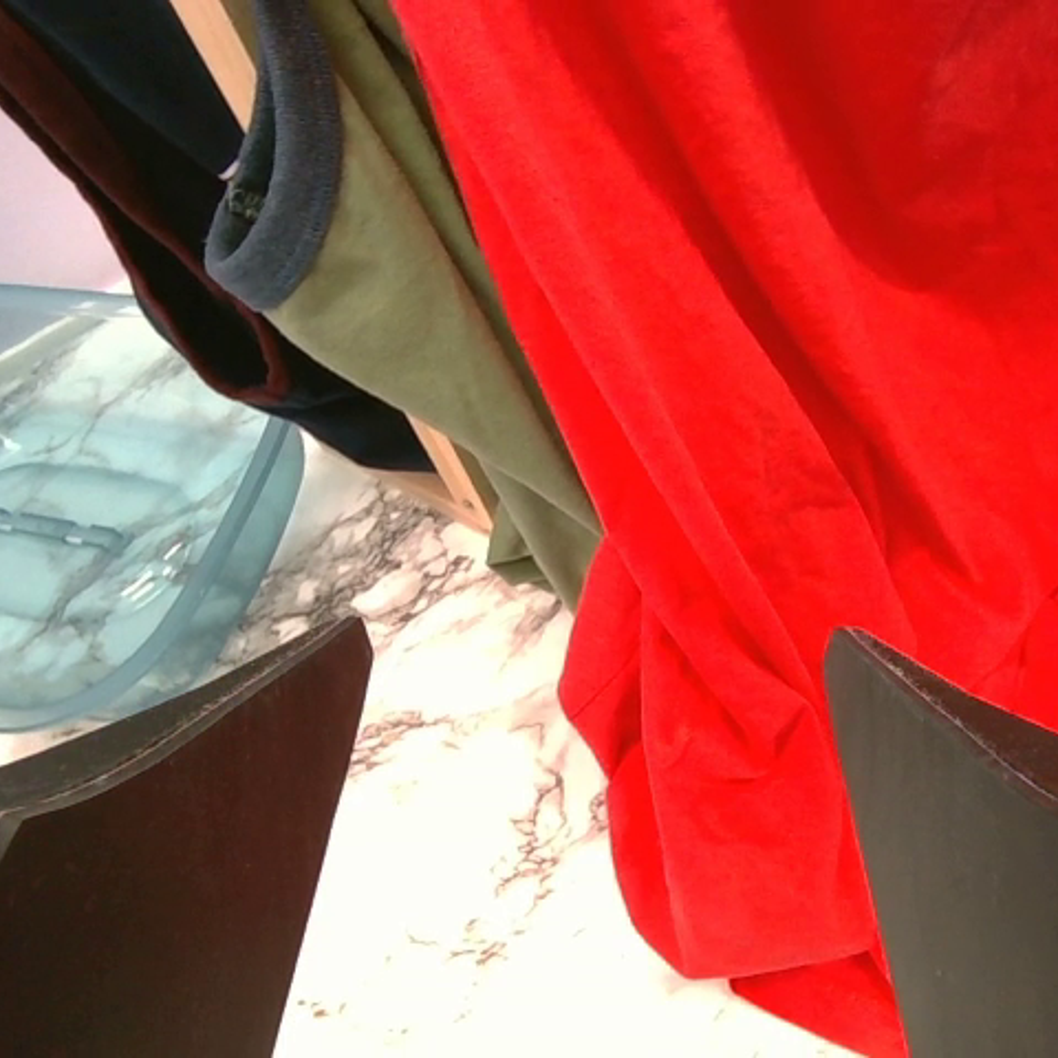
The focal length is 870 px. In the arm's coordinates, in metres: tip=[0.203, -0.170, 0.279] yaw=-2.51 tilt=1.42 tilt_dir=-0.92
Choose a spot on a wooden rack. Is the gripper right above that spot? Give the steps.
Wooden rack: at (228, 71)
Where the gripper would land: (670, 863)
Error right in the picture ≈ -0.107 m
Error up in the picture ≈ 0.186 m
Picture right, in the arm's axes = (cos(yaw), sin(yaw)) = (cos(-2.51), sin(-2.51)) = (-0.807, -0.590)
Picture up, in the arm's axes = (-sin(yaw), cos(yaw)) = (0.590, -0.807)
Move = error right × picture right + error up × picture up = -0.107 × (-0.807, -0.590) + 0.186 × (0.590, -0.807) = (0.196, -0.087) m
Target = tip + move = (0.203, -0.170) + (0.196, -0.087) = (0.399, -0.257) m
Distance to move = √(0.196² + (-0.087)²) = 0.214 m
Lined up (within 0.02 m)? 0.214 ≥ 0.02, so no
